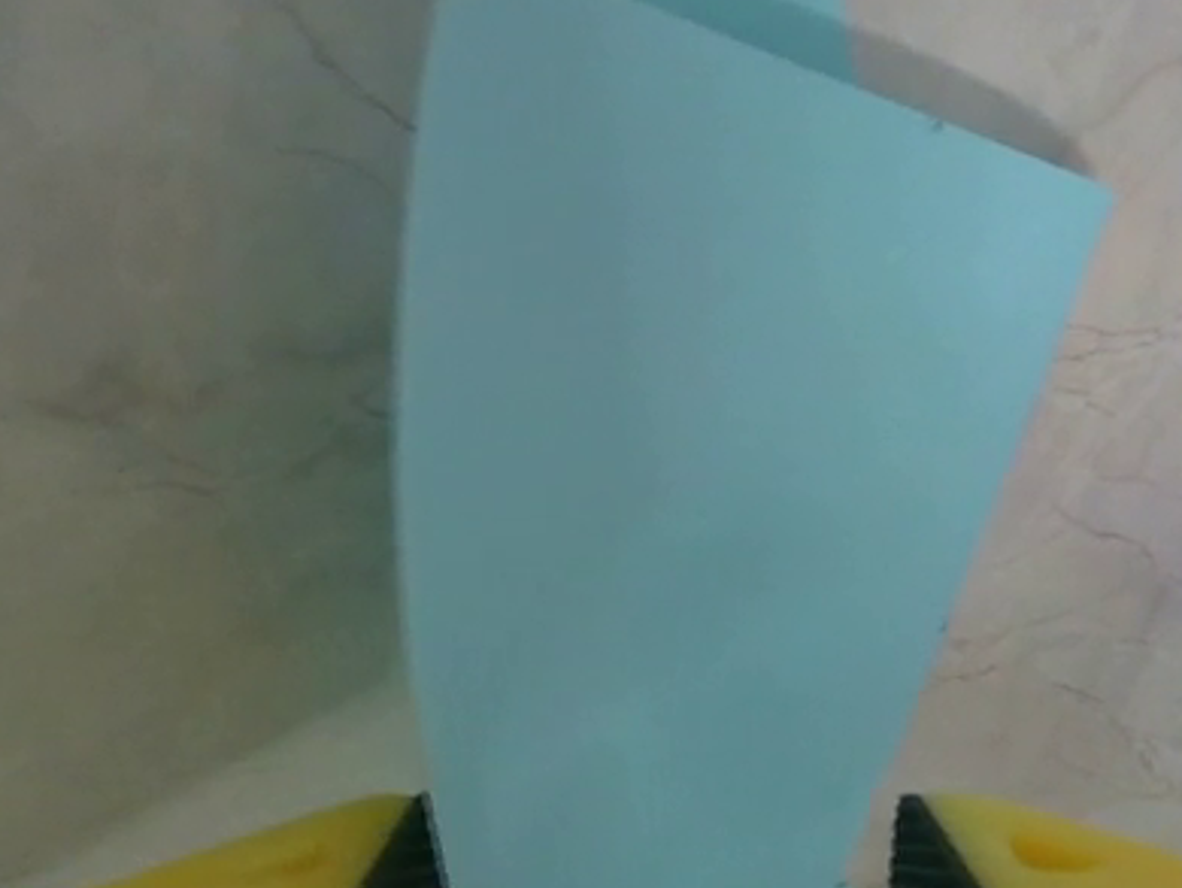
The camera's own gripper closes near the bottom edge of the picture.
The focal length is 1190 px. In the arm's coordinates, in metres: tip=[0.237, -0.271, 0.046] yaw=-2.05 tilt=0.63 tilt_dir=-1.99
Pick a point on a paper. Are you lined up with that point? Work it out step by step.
Paper: at (731, 310)
Going straight down, the gripper lands at: (494, 678)
Gap right in the picture ≈ 0.026 m
Gap up in the picture ≈ 0.032 m
Picture right, in the arm's axes = (cos(yaw), sin(yaw)) = (cos(-2.05), sin(-2.05)) = (-0.461, -0.887)
Picture up, in the arm's axes = (-sin(yaw), cos(yaw)) = (0.887, -0.461)
Move = gap right × picture right + gap up × picture up = 0.026 × (-0.461, -0.887) + 0.032 × (0.887, -0.461) = (0.016, -0.038) m
Goal = tip + move = (0.237, -0.271) + (0.016, -0.038) = (0.253, -0.309) m
Length of the move = √(0.016² + (-0.038)²) = 0.041 m
Lined up (within 0.02 m)? 0.041 ≥ 0.02, so no
